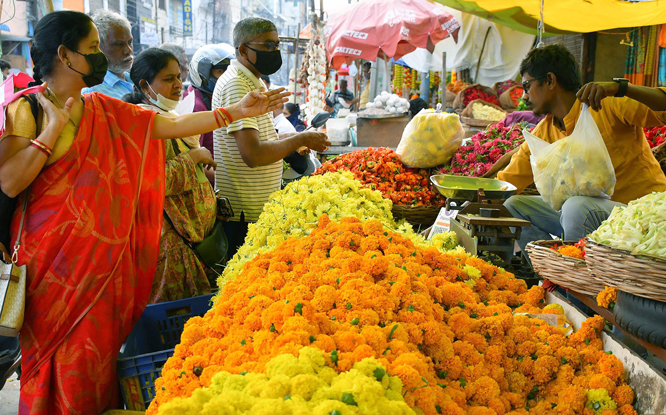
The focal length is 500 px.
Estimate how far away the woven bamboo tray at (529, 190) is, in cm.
375.0
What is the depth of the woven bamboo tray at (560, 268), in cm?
193.2
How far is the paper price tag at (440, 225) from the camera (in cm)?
289.8
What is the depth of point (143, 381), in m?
2.045
